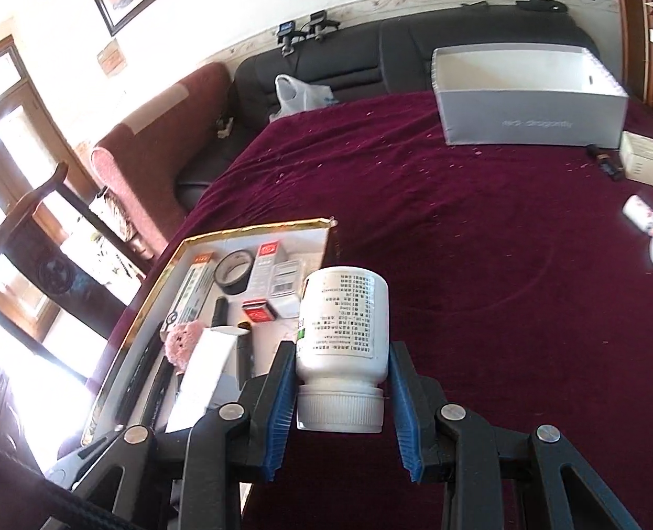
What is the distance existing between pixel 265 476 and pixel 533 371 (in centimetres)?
22.4

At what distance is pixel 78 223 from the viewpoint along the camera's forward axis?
2.135 metres

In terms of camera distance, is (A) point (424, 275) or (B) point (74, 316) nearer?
(A) point (424, 275)

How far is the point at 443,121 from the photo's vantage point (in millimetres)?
406

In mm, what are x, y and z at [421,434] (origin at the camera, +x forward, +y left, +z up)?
(68, -23, -41)

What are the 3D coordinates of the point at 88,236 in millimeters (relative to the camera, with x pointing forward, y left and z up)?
(1824, 1679, 210)

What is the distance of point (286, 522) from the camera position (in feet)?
0.606

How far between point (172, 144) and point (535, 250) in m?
1.502

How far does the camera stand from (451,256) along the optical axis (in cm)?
30.5

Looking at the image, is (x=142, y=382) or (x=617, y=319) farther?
(x=142, y=382)

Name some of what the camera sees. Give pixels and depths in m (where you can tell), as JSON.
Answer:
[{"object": "open grey box", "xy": [524, 95], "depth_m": 0.316}, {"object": "maroon cloth", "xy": [540, 304], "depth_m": 0.235}, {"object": "white carton", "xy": [652, 160]}, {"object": "tray", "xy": [252, 232], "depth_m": 0.381}, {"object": "white pill bottle", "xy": [344, 330], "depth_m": 0.100}]

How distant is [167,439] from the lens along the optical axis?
6.8 centimetres

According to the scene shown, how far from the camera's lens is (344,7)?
4.056 ft

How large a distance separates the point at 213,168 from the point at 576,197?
1.363 metres

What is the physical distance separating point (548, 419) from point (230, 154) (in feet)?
4.915

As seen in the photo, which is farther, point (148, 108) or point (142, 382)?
point (148, 108)

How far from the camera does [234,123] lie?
61.85 inches

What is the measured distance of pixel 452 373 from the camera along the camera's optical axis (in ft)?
0.748
